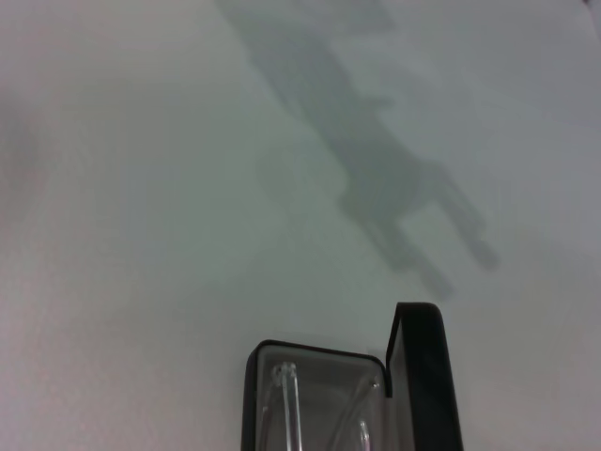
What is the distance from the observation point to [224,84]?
1.190 ft

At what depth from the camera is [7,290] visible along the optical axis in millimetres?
247

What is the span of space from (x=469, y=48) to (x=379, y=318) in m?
0.30

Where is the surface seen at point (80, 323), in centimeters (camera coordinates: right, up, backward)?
(-10.0, -4.2, -25.2)

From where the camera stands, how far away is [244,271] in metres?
0.30

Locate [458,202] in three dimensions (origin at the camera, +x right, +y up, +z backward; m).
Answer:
(0.106, 0.017, -0.398)

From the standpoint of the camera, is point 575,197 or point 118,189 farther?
point 575,197

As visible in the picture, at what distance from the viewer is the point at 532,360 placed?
0.35 metres

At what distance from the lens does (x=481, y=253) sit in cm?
38.2

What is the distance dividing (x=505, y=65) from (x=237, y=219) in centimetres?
32.9

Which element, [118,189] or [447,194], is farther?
[447,194]

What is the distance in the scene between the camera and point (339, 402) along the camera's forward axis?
0.28m

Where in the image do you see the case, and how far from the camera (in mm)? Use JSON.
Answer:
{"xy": [251, 396], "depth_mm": 263}

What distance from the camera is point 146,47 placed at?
1.149ft

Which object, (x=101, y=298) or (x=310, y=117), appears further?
(x=310, y=117)

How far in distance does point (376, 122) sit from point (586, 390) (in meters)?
0.22

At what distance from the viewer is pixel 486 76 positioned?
495 millimetres

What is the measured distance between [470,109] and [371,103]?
0.10 m

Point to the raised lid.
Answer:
(424,377)
